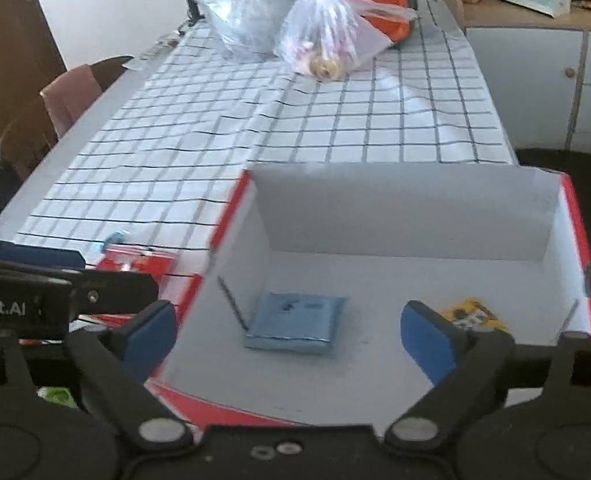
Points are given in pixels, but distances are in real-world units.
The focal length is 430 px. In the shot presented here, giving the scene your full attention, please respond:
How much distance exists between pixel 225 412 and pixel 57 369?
6.41 inches

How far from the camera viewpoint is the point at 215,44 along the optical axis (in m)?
0.94

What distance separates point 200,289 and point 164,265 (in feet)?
0.51

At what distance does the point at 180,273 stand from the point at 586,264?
38.3cm

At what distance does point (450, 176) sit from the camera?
12.95 inches

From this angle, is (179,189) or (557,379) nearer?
(557,379)

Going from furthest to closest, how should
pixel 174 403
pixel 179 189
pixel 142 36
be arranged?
pixel 142 36 → pixel 179 189 → pixel 174 403

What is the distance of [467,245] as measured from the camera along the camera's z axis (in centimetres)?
37.5

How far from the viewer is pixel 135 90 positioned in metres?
0.84

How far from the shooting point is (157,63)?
3.065ft

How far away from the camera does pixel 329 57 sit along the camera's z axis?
663 mm

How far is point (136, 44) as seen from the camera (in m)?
1.21

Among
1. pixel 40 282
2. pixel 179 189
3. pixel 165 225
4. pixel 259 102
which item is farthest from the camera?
pixel 259 102

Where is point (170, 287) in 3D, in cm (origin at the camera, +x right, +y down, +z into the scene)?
(-13.2, 5.2, 43.8)

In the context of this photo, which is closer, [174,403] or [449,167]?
[174,403]

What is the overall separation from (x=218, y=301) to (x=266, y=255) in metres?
0.11

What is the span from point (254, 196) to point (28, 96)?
8.484 feet

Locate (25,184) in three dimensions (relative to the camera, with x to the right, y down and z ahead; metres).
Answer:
(-0.492, -0.092, 0.665)

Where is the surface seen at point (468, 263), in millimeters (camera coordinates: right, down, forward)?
(164, 24, 385)

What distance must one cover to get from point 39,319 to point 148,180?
50.2cm

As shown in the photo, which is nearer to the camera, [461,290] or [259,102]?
[461,290]

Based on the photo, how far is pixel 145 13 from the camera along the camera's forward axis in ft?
3.71

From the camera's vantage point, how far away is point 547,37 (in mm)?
721
